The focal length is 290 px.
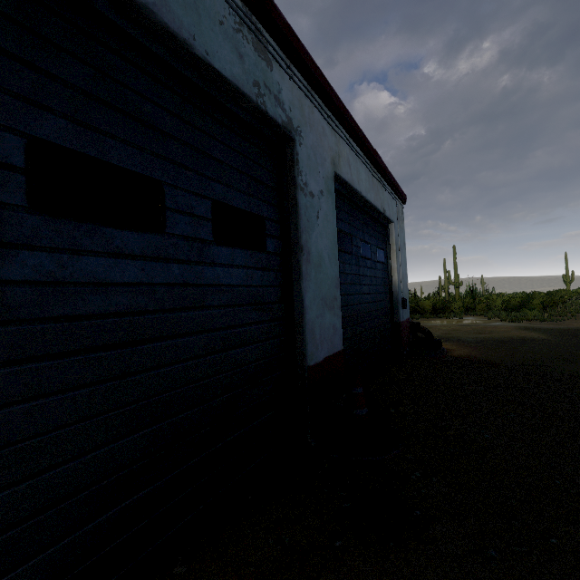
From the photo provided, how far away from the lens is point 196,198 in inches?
81.8

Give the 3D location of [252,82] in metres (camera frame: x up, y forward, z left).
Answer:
(1.75, 2.45, 0.32)

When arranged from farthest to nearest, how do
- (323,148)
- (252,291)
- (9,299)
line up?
(323,148)
(252,291)
(9,299)

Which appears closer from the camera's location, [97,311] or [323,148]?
[97,311]

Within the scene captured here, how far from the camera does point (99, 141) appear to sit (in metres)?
1.54

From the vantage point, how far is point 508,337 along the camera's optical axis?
34.1ft

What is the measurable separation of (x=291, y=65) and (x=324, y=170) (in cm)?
113

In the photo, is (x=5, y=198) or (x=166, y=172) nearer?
(x=5, y=198)

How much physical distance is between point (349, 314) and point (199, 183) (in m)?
3.13

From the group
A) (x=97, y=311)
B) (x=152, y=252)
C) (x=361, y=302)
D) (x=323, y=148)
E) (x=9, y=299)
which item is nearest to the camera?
(x=9, y=299)

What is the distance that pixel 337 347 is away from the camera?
366 cm

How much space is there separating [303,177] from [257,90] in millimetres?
908

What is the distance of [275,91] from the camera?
2.74 metres

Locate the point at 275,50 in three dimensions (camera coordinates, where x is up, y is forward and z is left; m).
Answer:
(2.28, 2.76, 0.13)

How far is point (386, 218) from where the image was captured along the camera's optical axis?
653 centimetres

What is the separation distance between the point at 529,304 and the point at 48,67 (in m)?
28.5

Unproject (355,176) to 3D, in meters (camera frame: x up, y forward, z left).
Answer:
(1.83, 4.66, -1.06)

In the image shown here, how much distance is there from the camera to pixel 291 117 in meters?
2.98

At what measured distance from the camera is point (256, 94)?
2.49 meters

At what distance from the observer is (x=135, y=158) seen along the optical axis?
1.71 m

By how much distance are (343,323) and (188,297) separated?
9.28 ft

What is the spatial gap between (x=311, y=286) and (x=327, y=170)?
161cm

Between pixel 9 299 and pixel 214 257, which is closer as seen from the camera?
pixel 9 299
